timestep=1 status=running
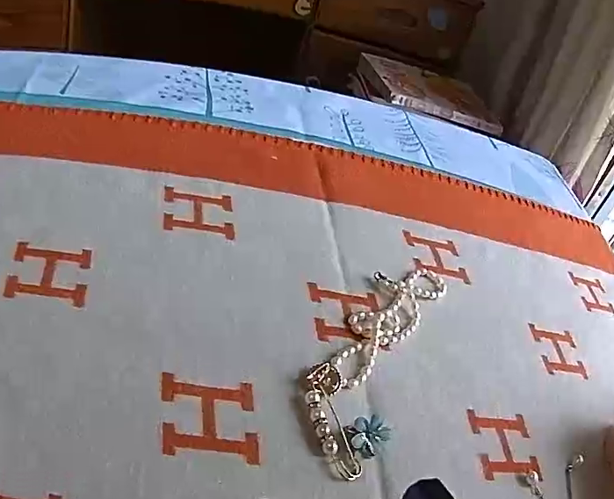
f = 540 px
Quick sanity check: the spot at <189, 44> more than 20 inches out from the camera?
Yes
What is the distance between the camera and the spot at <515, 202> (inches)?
Around 19.8 inches
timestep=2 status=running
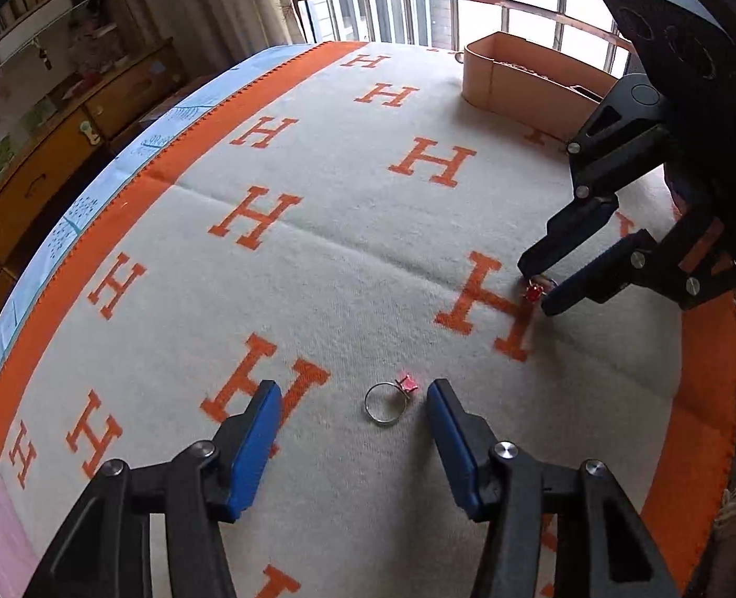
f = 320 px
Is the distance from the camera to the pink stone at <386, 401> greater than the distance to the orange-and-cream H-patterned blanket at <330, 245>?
No
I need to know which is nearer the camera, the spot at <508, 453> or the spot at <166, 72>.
The spot at <508, 453>
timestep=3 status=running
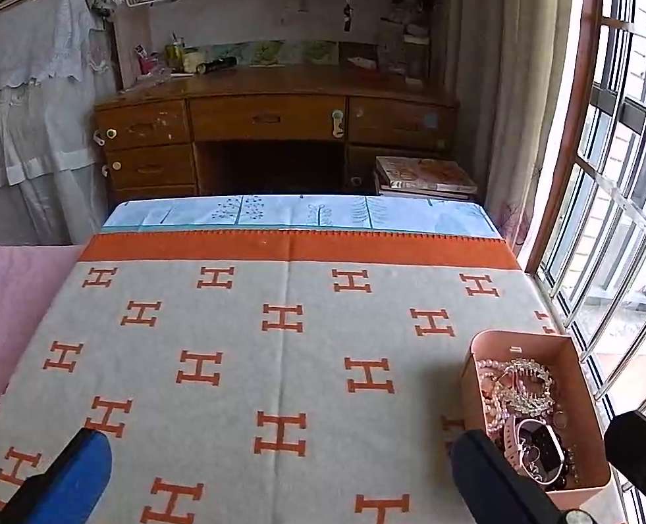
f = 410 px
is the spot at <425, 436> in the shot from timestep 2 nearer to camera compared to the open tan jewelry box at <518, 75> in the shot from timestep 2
Yes
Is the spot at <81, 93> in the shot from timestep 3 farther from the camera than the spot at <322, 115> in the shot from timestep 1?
Yes
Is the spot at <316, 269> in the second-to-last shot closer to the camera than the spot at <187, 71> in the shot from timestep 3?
Yes
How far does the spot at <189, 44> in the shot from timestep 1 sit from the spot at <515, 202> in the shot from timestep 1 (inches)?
Around 37.2 inches
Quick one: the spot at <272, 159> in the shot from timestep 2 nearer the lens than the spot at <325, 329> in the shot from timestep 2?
No
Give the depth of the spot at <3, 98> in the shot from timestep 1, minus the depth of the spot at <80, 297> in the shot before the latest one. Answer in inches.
8.5 inches
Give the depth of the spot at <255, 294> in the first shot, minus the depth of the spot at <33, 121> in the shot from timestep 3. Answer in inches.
-30.2 inches
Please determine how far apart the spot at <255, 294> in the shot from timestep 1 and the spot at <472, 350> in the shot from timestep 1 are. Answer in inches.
Around 5.7 inches
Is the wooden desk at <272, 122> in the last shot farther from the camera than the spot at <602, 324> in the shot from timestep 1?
Yes
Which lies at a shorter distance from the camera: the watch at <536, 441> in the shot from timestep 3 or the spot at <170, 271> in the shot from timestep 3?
The watch at <536, 441> in the shot from timestep 3
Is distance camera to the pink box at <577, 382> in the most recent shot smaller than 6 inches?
No
